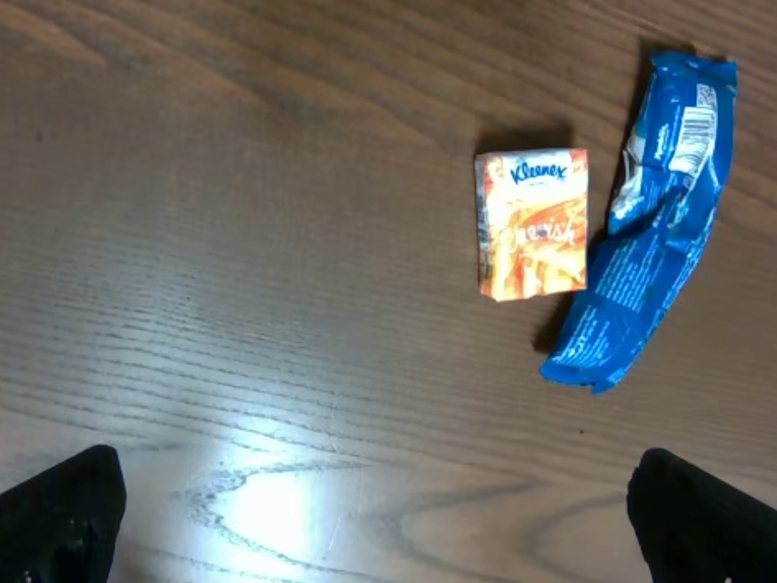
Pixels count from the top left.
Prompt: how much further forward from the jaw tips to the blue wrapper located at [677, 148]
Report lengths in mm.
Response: Something like 203 millimeters.

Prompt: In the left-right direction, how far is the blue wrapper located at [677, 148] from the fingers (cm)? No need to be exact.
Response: From here, 15 centimeters right.

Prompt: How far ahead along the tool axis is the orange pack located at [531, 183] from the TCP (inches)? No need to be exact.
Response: 7 inches.

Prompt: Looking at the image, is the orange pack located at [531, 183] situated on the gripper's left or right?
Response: Right!

